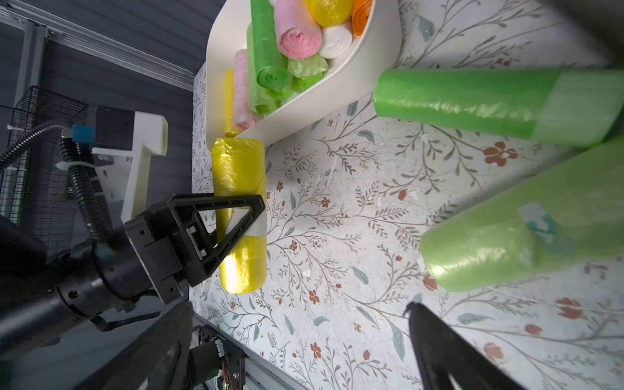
deeper object, pixel (x=533, y=237) vs pixel (x=545, y=353): pixel (x=545, y=353)
the light green roll seen at (x=506, y=236) / pixel (x=253, y=191) distance: 18.9 centimetres
pixel (x=253, y=191) distance from viewpoint: 21.0 centimetres
point-to-point distance pixel (x=47, y=324)–pixel (x=452, y=167): 32.4 centimetres
more distant of the light green roll seen at (x=506, y=236) / pixel (x=395, y=30): pixel (x=395, y=30)
more remote of pixel (x=452, y=167) and pixel (x=119, y=38): pixel (x=119, y=38)
pixel (x=47, y=324) camera range: 14.5 centimetres
